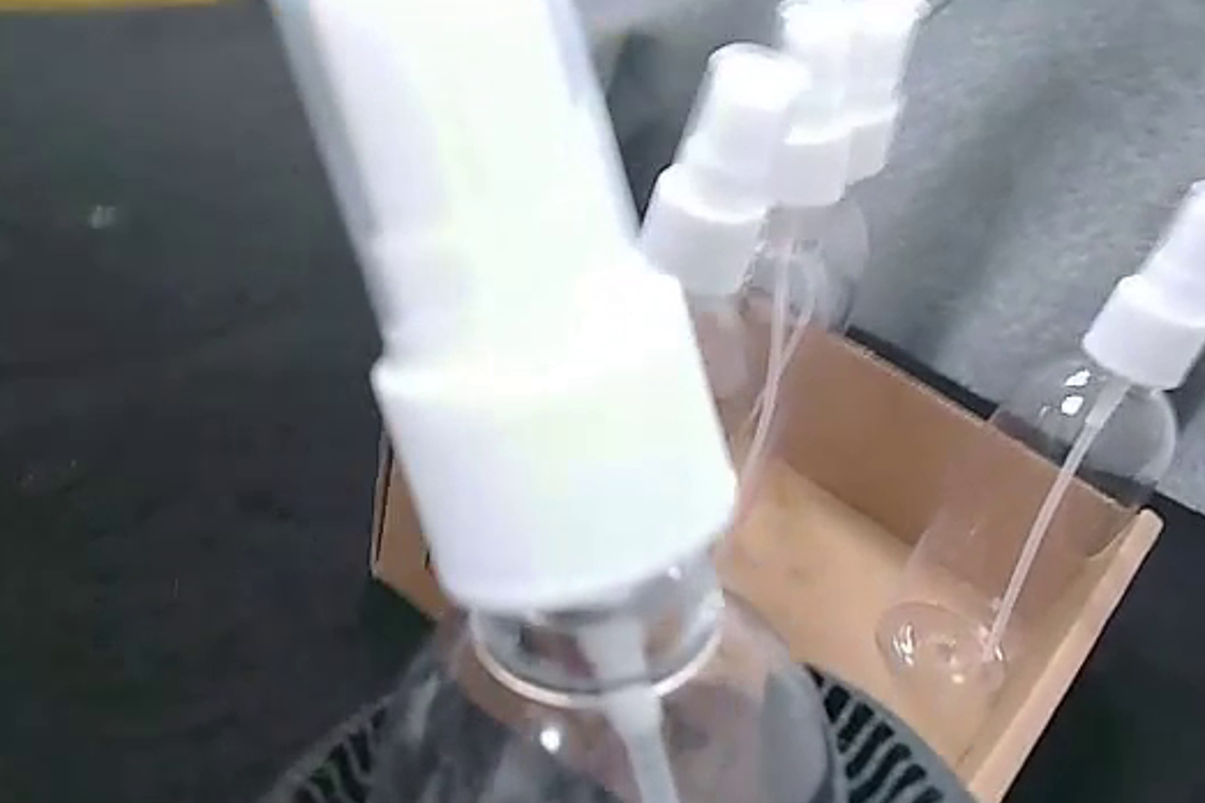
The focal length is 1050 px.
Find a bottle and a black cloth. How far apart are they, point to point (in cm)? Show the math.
Bottle: at (1074, 451), depth ~ 23.6 cm
Black cloth: at (141, 608), depth ~ 24.1 cm
Difference in the image plane ~ 21.4 cm
Depth difference = 24.1 - 23.6 = 0.5 cm
Distance = sqrt(difference in the image plane**2 + depth difference**2) = sqrt(21.4**2 + 0.5**2) = 21.4 cm
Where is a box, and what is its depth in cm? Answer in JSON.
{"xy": [850, 497], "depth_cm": 33.3}
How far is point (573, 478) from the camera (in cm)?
8.0
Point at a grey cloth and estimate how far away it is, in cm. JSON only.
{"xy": [1069, 100], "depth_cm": 42.2}
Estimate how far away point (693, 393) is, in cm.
8.6
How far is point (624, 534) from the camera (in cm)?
8.2
